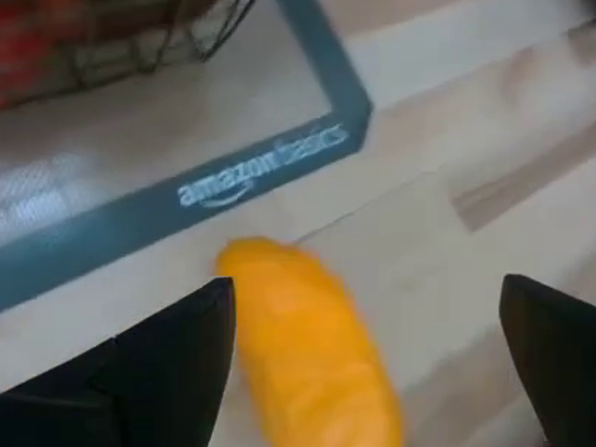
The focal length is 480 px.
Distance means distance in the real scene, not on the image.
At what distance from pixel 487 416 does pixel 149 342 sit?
228mm

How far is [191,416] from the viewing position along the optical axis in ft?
0.265

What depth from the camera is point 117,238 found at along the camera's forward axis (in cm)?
21.0

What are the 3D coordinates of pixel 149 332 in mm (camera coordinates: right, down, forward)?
(-24, 17, 78)

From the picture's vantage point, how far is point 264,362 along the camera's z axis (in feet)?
0.593

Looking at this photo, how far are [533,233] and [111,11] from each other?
25.0 centimetres

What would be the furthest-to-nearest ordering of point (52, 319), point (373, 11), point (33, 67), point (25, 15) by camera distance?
point (373, 11) → point (52, 319) → point (33, 67) → point (25, 15)

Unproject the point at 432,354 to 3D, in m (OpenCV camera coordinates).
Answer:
(0.070, 0.068, 0.245)

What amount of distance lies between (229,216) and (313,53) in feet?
0.336

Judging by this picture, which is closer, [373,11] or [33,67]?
[33,67]

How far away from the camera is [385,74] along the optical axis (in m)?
0.270

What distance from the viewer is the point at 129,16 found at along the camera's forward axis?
16.5cm

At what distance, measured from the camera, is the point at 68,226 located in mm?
205

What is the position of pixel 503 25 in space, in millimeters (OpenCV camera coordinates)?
(137, -132, 308)

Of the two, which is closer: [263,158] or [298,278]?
[298,278]

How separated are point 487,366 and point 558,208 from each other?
0.369 feet

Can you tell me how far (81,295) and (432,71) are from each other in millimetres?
224

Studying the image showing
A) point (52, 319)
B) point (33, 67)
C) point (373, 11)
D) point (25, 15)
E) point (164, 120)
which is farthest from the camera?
point (373, 11)

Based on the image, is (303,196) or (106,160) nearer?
(106,160)

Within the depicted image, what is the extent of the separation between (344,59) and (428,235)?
0.108 meters

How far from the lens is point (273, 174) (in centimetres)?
23.8

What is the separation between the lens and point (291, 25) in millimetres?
257

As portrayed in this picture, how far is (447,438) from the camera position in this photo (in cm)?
23.8
